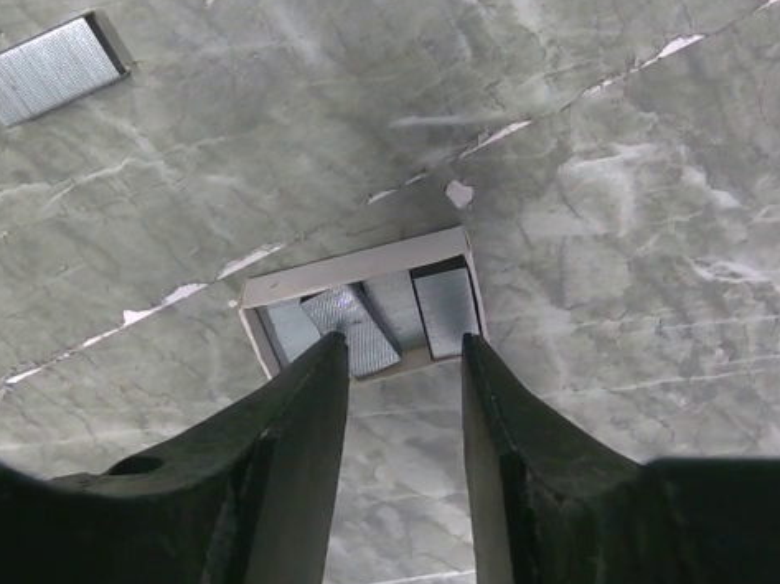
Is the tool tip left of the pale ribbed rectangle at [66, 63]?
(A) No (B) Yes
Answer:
(A) No
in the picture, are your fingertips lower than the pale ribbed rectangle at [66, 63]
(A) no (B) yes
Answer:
(B) yes
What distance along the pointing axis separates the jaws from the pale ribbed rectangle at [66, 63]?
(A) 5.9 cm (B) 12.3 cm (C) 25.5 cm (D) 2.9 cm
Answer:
(D) 2.9 cm
